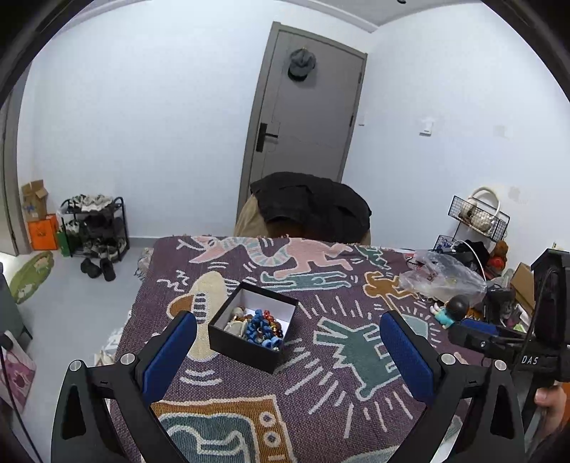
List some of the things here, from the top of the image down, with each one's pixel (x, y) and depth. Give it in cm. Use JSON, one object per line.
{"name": "gray cap", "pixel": [302, 61], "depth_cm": 118.3}
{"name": "gray door", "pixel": [306, 126], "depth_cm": 159.5}
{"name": "black jacket", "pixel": [332, 211], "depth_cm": 81.6}
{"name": "clear plastic bag", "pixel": [441, 277], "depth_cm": 47.1}
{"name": "black open box", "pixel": [250, 297], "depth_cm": 38.0}

